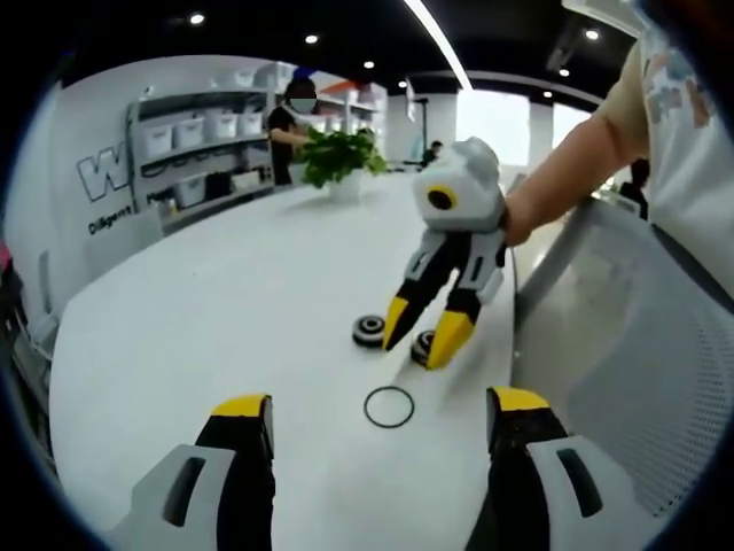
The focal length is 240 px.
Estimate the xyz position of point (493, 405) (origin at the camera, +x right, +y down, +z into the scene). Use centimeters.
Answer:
(5.1, 5.3, 8.6)

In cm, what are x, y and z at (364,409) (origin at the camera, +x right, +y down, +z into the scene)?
(-1.0, 11.2, 19.5)

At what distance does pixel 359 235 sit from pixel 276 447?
47.7cm

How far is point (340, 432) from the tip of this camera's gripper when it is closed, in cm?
9.5

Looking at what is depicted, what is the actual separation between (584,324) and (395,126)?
17.564ft

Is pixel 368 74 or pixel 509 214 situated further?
pixel 368 74

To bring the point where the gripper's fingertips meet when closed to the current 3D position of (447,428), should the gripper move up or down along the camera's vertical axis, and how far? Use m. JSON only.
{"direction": "down", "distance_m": 0.066}

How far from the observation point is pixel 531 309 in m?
0.328

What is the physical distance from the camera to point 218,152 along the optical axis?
195.9cm

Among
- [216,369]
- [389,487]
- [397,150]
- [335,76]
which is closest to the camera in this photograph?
[389,487]

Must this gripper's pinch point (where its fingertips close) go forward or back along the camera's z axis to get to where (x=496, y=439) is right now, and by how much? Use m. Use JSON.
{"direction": "back", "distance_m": 0.044}

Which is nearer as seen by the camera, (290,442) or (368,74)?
(290,442)

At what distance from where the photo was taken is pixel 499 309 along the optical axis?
1.020 feet

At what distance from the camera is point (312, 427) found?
17.8 centimetres

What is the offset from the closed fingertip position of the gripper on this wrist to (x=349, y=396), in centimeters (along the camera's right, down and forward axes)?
(-2.8, 4.7, 9.2)

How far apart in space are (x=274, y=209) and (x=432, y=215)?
824 millimetres

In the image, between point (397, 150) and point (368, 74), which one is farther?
point (397, 150)

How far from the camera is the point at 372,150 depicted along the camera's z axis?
818 mm

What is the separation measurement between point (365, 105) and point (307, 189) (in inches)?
126.45

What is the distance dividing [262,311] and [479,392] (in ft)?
0.964

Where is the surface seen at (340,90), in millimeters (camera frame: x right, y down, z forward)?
(-541, -2901, 2821)

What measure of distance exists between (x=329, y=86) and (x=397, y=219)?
12.738ft

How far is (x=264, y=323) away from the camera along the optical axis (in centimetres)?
29.8

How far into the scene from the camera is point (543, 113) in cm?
315.9

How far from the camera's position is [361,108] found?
3271 mm

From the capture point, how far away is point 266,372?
22.8 centimetres

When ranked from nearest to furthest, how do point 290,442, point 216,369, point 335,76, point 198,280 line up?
point 290,442, point 216,369, point 198,280, point 335,76
